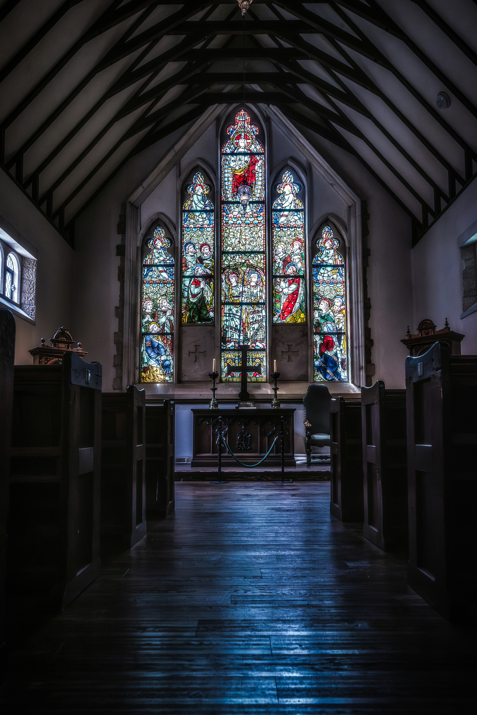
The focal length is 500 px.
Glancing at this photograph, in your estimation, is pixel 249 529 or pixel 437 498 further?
pixel 249 529

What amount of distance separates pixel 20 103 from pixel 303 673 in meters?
6.37

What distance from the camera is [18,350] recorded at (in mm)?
6348

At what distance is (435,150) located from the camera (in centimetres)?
680

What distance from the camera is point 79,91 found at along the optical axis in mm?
6207

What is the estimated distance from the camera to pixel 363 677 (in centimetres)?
132

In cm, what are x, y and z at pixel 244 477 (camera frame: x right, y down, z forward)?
(8, 147, 612)

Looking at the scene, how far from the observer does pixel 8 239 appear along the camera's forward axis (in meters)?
6.23

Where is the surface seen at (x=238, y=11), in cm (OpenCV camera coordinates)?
(-1, -581, 835)

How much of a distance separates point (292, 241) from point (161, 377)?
347 cm

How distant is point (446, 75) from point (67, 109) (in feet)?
15.3

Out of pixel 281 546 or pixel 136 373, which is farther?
pixel 136 373

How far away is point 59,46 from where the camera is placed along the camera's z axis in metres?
5.60

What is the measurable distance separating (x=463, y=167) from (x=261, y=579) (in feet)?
20.9

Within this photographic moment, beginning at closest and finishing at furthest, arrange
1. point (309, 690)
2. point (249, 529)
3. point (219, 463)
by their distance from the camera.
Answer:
point (309, 690), point (249, 529), point (219, 463)

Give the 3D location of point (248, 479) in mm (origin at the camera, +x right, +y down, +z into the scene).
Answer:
(124, 1491, 6062)

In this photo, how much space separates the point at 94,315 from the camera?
8.64 meters

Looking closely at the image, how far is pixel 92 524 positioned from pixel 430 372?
155 centimetres

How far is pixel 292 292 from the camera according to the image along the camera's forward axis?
9.12m

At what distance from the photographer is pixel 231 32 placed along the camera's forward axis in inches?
275

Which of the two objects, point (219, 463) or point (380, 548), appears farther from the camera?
point (219, 463)

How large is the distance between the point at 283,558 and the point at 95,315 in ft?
22.8

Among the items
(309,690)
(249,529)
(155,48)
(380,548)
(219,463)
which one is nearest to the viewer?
(309,690)
